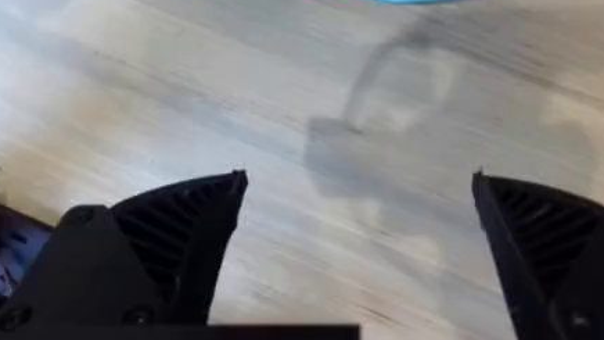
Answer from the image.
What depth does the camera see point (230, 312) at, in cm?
~41.6 centimeters
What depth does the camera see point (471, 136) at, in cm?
~33.6 centimeters
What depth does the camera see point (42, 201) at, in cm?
~43.3 centimeters
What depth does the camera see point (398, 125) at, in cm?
~34.6 centimeters
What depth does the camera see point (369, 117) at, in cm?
~35.0 centimeters
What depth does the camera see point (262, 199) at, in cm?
~38.5 centimeters
